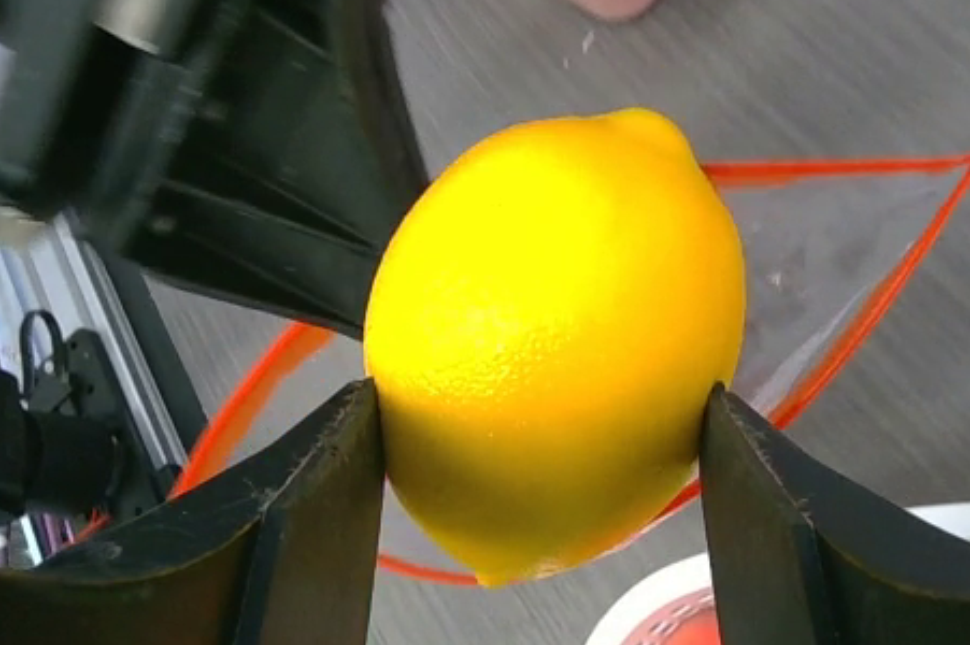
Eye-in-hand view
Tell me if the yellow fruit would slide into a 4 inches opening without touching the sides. yep
